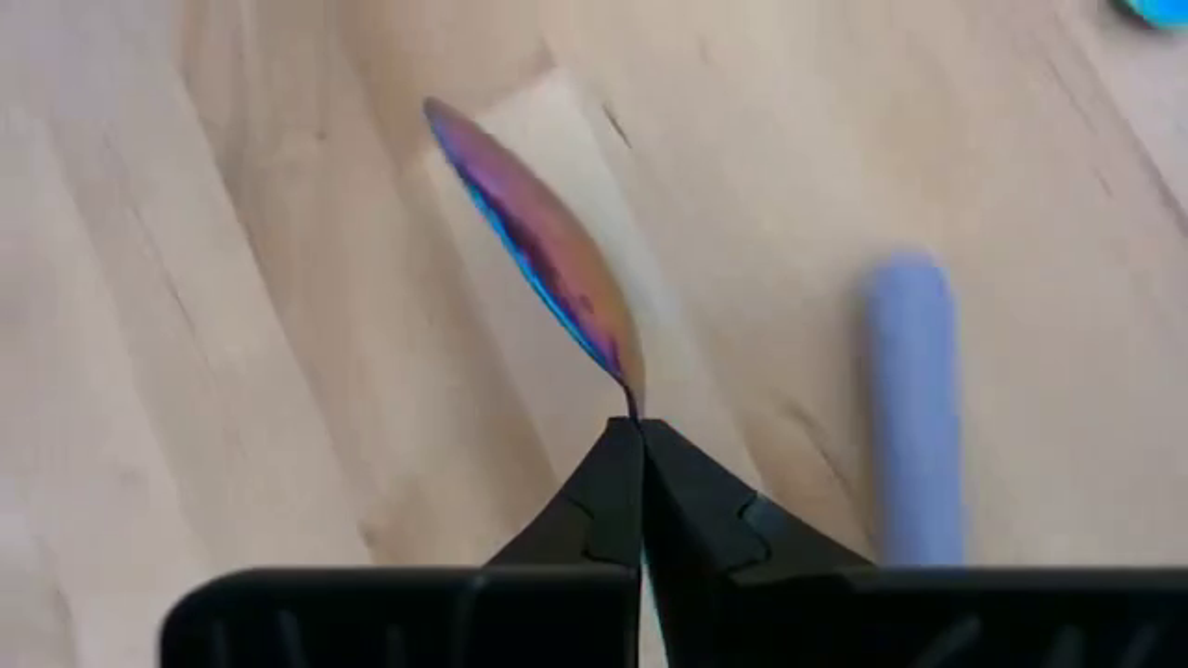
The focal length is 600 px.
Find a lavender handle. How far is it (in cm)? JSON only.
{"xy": [910, 299], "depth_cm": 12.1}
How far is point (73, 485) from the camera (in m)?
0.164
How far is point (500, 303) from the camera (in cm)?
14.1
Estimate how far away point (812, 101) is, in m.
0.128
